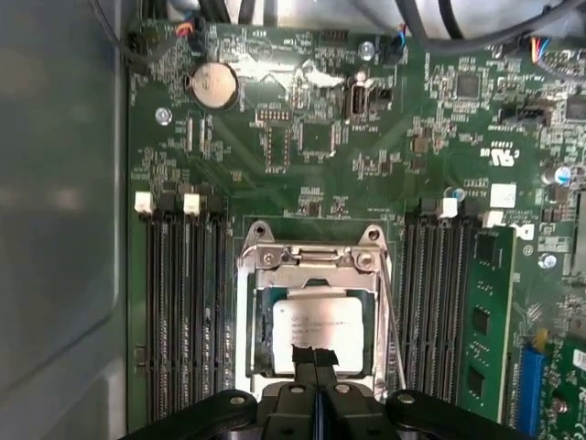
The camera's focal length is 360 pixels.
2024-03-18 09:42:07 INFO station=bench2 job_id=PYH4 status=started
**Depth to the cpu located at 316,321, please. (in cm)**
The camera sees the cpu located at 316,321 at a depth of 17.4 cm.

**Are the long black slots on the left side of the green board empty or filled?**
Empty

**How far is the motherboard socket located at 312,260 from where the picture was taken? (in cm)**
The estimated depth of the motherboard socket located at 312,260 from the camera is 17.4 cm.

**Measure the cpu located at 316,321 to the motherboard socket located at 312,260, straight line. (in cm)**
A string stretched from the cpu located at 316,321 to the motherboard socket located at 312,260 would measure 2.9 cm.

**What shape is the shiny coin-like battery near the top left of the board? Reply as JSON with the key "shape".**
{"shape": "round"}

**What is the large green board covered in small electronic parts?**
It is a computer motherboard.

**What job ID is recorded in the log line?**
The job ID in the log line is PYH4.

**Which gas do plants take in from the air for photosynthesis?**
Carbon dioxide

